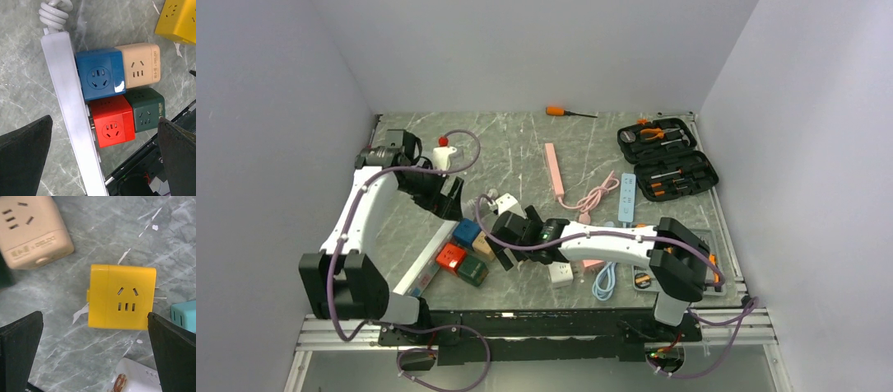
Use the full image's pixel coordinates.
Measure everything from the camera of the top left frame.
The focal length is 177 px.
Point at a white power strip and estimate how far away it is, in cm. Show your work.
Pixel: (69, 94)
Edge pixels: (62, 115), (85, 109)
Apparent span = √((85 - 62)² + (115 - 109)²) = 24 px
Real span ≈ 2.9 cm
Depth = focal length · real span / apparent span = 177 · 2.9 / 24 = 21.4 cm
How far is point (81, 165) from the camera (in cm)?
25.2
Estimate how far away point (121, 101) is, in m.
0.283
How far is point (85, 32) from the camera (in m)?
0.266
